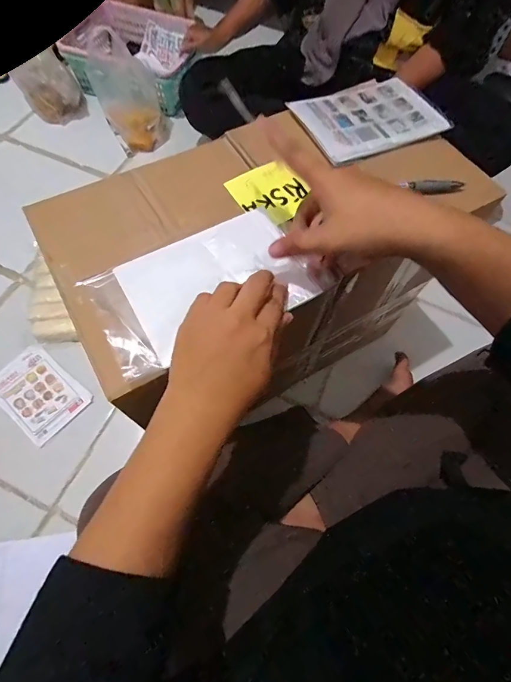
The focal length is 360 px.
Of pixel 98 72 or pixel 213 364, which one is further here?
pixel 98 72

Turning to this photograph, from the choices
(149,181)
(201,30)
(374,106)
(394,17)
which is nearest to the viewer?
(149,181)

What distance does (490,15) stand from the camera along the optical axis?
0.73 meters

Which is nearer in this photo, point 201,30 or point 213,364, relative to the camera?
point 213,364

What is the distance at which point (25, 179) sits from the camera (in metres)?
0.83

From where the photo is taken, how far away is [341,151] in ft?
1.25

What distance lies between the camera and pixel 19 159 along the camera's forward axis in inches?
33.04

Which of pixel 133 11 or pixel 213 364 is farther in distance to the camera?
pixel 133 11

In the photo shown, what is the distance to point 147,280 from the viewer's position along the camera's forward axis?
0.31m

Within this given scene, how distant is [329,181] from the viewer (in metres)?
0.26

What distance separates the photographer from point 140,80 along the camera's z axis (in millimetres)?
804

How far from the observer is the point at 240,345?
245 mm

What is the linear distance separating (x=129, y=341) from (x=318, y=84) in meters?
0.80

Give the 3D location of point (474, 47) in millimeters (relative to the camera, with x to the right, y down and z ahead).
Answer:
(457, -613, 742)

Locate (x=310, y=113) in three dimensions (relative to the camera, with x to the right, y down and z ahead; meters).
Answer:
(0.063, -0.260, 0.406)

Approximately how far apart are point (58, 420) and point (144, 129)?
0.69 metres

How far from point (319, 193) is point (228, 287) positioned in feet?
0.32

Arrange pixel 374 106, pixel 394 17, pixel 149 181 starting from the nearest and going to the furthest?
pixel 149 181 < pixel 374 106 < pixel 394 17

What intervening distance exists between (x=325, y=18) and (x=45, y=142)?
27.82 inches

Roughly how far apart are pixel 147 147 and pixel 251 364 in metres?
0.83

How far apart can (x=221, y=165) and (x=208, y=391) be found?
0.904ft

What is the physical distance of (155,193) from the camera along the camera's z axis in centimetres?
36.7

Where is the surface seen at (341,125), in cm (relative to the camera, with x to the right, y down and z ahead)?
(9.7, -24.3, 40.0)
